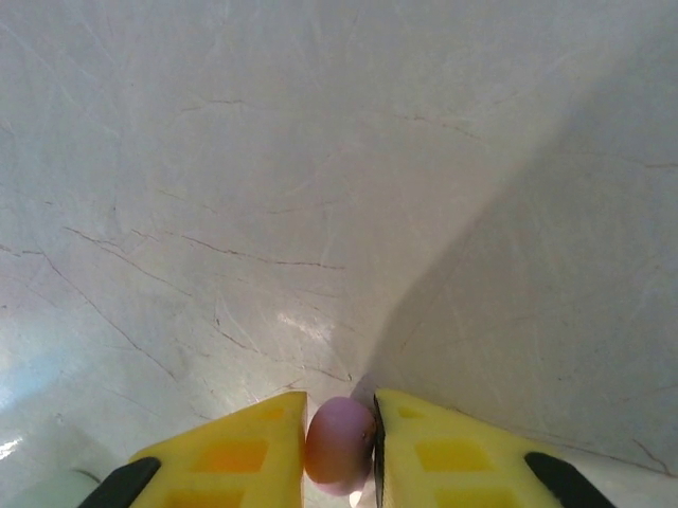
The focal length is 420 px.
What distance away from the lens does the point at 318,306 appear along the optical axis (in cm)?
9.5

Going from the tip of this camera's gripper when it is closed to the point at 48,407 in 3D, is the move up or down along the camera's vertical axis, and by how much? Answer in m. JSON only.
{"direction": "down", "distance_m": 0.020}

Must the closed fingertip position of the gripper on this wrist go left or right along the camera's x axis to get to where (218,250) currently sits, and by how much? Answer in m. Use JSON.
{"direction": "left", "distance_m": 0.030}

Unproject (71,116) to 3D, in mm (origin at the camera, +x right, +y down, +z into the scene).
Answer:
(-72, -38, 112)

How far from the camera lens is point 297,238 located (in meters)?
0.093

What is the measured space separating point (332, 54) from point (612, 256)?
0.063 m

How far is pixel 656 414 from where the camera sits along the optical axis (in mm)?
72

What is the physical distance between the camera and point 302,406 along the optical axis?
8.1 centimetres

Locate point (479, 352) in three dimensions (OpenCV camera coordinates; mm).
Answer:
(29, 19, 82)

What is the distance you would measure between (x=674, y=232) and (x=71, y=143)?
0.456 ft

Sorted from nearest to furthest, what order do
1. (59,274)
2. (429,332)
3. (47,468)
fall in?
(429,332), (59,274), (47,468)

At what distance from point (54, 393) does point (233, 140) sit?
0.116 meters

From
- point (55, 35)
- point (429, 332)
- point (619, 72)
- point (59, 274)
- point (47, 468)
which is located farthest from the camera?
point (47, 468)

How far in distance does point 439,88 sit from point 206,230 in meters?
0.062

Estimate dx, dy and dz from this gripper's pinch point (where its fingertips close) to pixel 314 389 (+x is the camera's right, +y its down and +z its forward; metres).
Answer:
(-0.006, -0.003, 0.007)

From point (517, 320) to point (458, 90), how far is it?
4.4 cm

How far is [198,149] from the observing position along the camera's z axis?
0.323 feet

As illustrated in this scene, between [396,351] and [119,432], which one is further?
[119,432]

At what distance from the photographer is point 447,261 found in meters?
0.081

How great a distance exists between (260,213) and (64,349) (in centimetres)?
9.2

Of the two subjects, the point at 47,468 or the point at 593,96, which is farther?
the point at 47,468

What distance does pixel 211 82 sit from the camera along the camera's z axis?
0.093 metres

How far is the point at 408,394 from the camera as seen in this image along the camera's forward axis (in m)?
0.090

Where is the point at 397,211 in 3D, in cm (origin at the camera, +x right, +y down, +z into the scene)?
(1.3, -0.9, 8.3)

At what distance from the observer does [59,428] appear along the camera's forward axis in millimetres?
147

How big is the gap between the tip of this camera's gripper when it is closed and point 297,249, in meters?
0.038

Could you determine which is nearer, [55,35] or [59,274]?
[55,35]
